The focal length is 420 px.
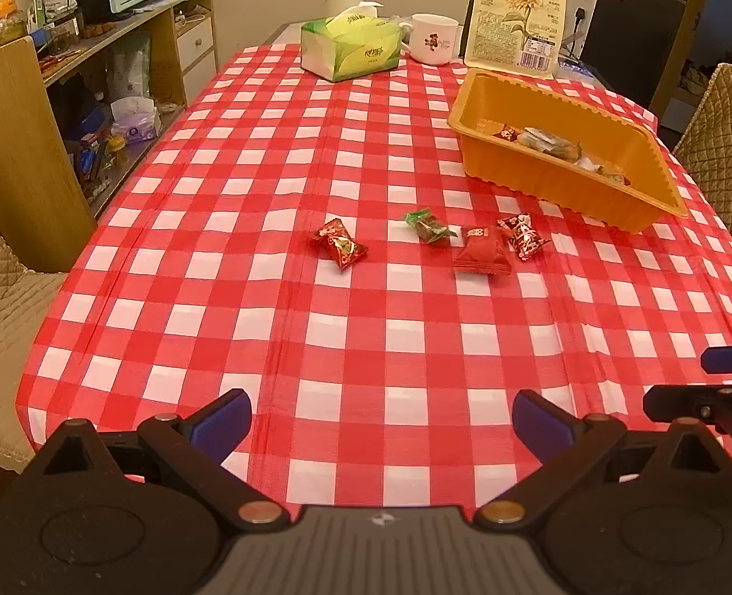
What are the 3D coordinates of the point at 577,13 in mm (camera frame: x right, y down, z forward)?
(605, -825, 875)

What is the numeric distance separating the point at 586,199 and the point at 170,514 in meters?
0.440

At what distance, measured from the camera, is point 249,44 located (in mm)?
1290

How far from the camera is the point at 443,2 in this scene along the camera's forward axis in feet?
3.710

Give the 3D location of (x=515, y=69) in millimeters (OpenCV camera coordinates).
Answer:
(281, -435, 668)

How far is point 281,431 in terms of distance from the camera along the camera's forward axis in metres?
0.247

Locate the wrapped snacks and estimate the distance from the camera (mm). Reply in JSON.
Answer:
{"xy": [478, 249], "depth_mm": 327}

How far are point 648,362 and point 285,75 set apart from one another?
624 millimetres

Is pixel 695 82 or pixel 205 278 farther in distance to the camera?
pixel 695 82

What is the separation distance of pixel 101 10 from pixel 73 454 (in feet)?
4.004

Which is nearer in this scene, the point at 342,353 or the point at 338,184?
the point at 342,353

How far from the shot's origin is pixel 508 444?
24.8cm

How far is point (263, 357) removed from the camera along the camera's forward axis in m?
0.279

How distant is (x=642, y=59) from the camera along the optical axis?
0.880 metres

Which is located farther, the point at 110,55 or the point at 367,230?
the point at 110,55

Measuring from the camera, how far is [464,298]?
0.323m

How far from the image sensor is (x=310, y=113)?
49.9 centimetres

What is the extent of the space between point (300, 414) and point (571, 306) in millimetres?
232
